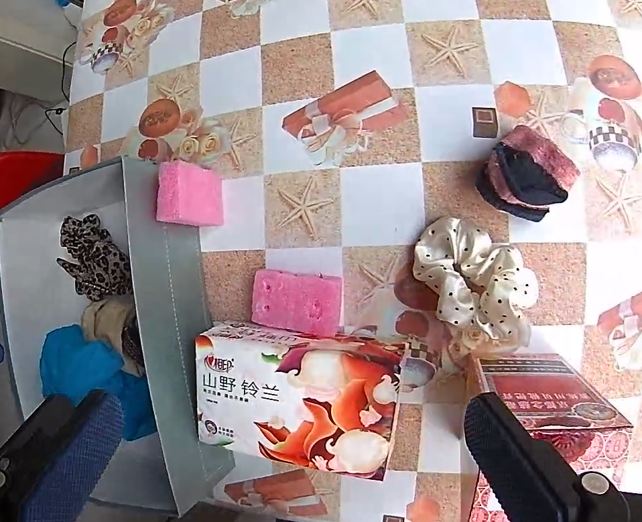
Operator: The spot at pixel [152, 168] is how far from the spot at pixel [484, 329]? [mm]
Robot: roughly 276 mm
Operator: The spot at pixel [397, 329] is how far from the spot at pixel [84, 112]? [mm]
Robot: roughly 417 mm
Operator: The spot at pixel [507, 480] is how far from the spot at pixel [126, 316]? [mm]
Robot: roughly 350 mm
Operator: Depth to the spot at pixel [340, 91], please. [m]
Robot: roughly 0.326 m
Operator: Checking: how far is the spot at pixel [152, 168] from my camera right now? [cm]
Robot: roughly 30.5 cm
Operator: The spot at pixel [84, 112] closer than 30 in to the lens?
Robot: yes
